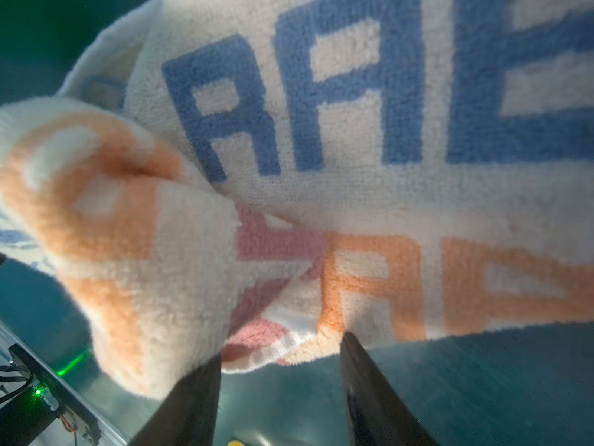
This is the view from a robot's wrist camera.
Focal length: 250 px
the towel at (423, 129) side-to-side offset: Right by 3.8 cm.
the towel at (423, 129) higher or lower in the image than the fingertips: Higher.
